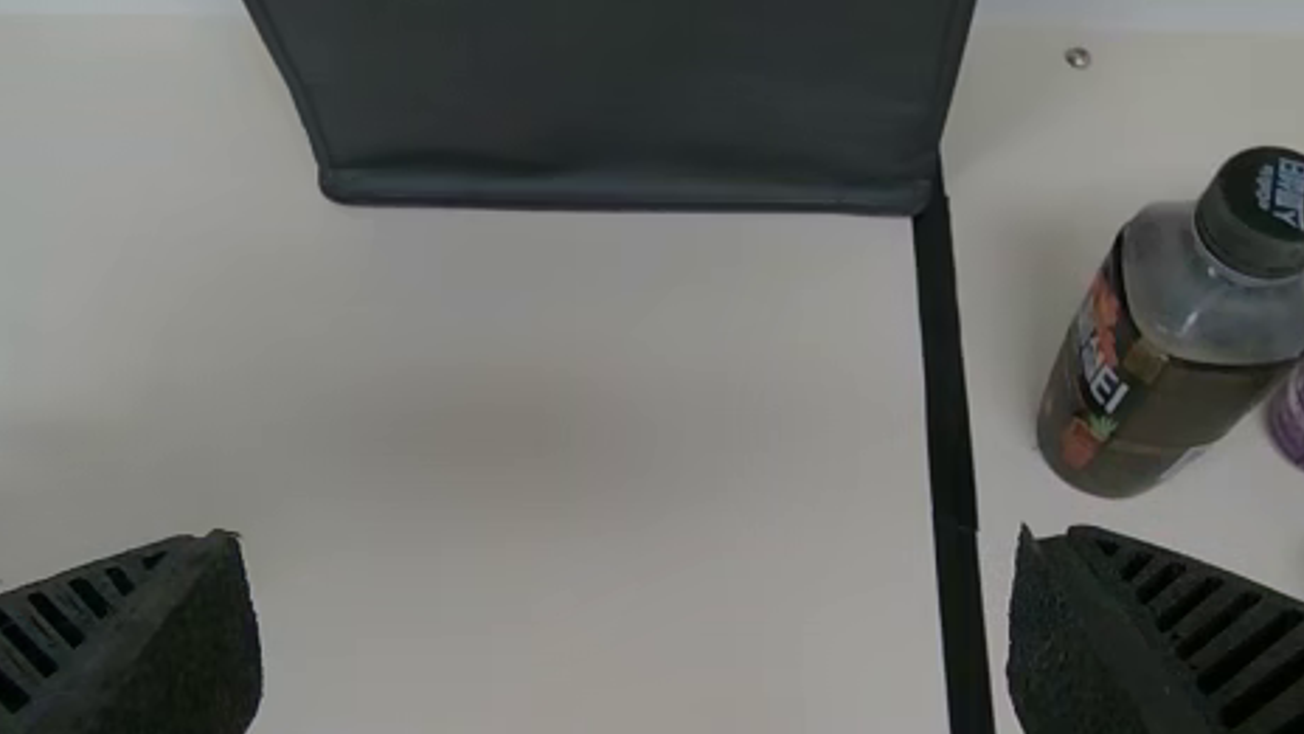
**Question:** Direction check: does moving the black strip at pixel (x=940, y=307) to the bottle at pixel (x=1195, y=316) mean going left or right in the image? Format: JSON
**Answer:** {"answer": "right"}

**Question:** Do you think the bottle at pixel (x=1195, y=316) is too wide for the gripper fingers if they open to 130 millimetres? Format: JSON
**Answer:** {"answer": false}

